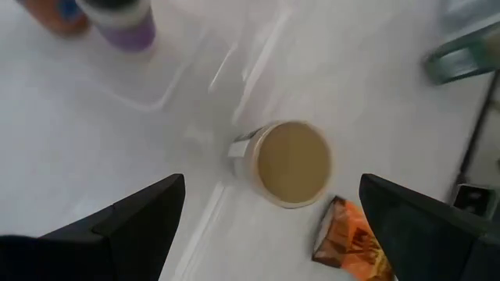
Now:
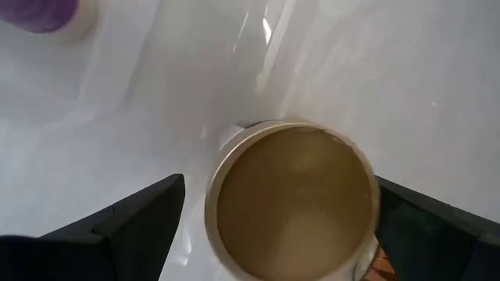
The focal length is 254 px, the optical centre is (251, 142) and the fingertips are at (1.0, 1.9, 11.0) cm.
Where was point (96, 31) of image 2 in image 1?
[155, 56]
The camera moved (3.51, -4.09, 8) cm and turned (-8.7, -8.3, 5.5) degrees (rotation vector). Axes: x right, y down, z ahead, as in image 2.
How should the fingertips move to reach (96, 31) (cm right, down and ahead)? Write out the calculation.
Same point in image 1: (155, 56)
Lens distortion: small
Without the rotation = (155, 56) rotated by (8.7, 8.3, -5.5) degrees = (181, 24)
Parallax in x = 181 - 96 = 85 px
Pixels from centre = 181 - 251 = -70 px
Depth = (focal length × move right - pixels from centre × move ahead) / parallax = (254 × 3.51 - (-70) × 8) / 85 = (891.54 - (-560)) / 85 = 1451.54 / 85 = 17.1 cm
Right of the camera ≈ -10.6 cm
Down from the camera ≈ -7.6 cm
Offset = (right, down, depth) - fingertips = (-10.6, -7.6, 17.1) - (1.0, 1.9, 11.0) = (-11.6, -9.5, 6.1) cm
Would closing now pinch that exact spot? no
